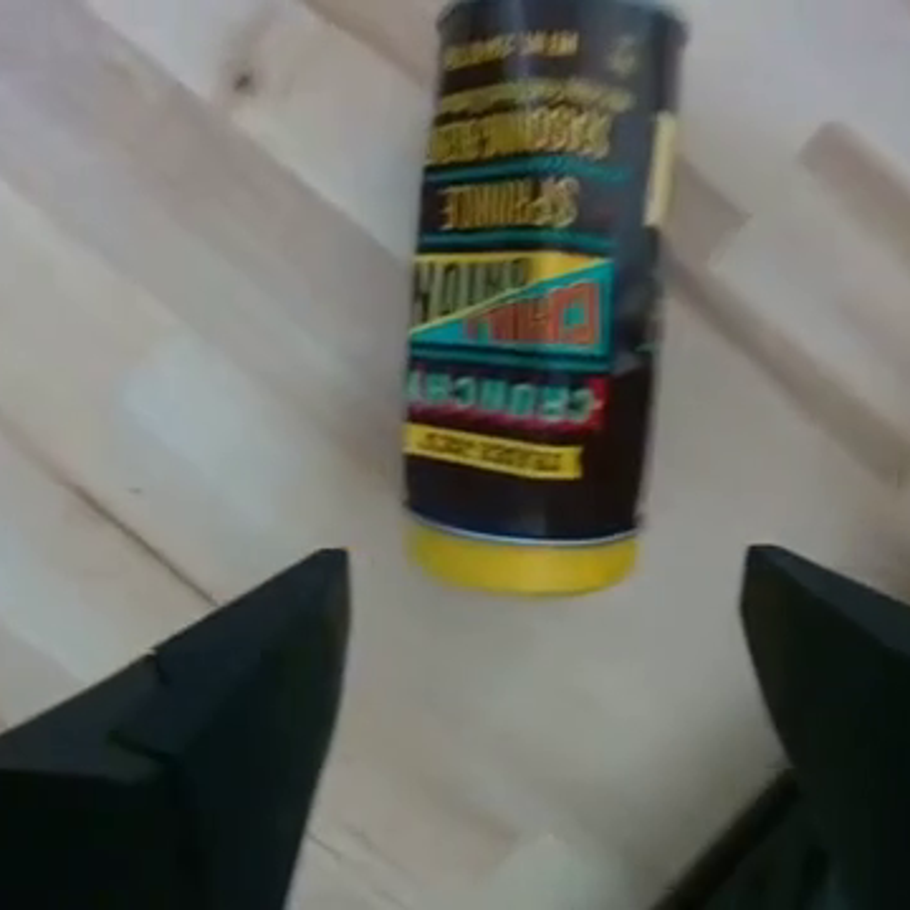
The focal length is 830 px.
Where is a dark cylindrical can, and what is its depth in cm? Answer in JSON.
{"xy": [532, 279], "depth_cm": 14.9}
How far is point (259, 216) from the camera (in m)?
0.195
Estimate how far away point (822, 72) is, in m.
0.182
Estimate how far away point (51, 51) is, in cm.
19.2
